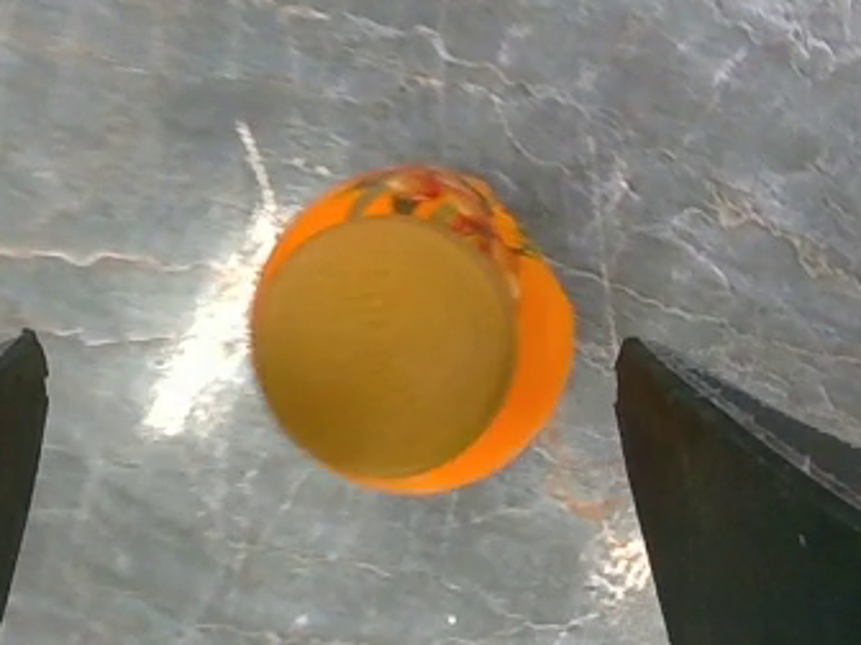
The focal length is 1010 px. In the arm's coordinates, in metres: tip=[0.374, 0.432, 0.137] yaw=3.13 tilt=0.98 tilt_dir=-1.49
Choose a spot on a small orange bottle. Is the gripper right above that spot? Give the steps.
Small orange bottle: pixel (413, 326)
Going straight down, the gripper lands at: (330, 364)
Offset right in the image ~ 0.013 m
Offset up in the image ~ 0.006 m
Image right, in the arm's axes = (cos(yaw), sin(yaw)) = (cos(3.13), sin(3.13)) = (-1.000, 0.012)
Image up, in the arm's axes = (-sin(yaw), cos(yaw)) = (-0.012, -1.000)
Move = offset right * image right + offset up * image up = 0.013 * (-1.000, 0.012) + 0.006 * (-0.012, -1.000) = (-0.013, -0.006) m
New position = tip + move = (0.374, 0.432) + (-0.013, -0.006) = (0.361, 0.426) m
Distance to move = sqrt((-0.013)**2 + (-0.006)**2) = 0.014 m
Lined up (within 0.02 m)? 0.014 < 0.02, so yes
